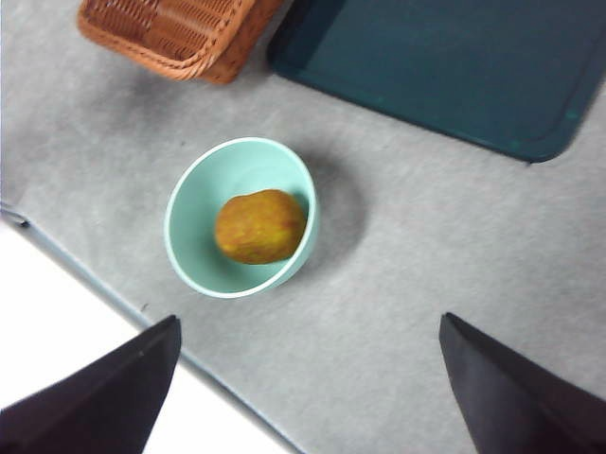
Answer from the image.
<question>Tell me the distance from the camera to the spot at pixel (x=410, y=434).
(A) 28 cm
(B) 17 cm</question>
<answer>(A) 28 cm</answer>
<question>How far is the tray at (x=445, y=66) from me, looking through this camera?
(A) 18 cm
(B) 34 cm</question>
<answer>(B) 34 cm</answer>
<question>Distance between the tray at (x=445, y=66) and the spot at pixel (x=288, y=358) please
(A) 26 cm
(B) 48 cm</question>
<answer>(A) 26 cm</answer>
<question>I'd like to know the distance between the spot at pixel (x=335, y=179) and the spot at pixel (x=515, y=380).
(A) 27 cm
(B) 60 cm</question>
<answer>(A) 27 cm</answer>
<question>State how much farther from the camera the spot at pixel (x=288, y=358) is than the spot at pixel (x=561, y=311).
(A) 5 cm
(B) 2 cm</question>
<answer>(A) 5 cm</answer>
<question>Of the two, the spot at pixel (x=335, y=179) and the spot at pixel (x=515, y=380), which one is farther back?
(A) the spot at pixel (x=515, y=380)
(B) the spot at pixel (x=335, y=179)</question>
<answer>(B) the spot at pixel (x=335, y=179)</answer>
